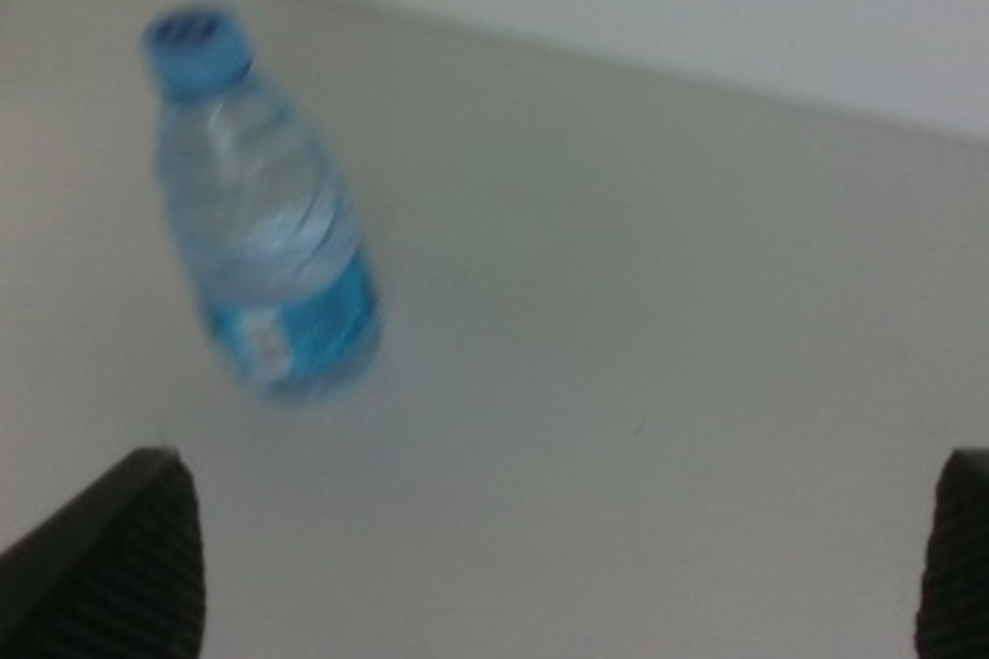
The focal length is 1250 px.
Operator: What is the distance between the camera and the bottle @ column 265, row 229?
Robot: 0.425m
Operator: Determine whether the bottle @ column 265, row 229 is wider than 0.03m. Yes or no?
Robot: yes
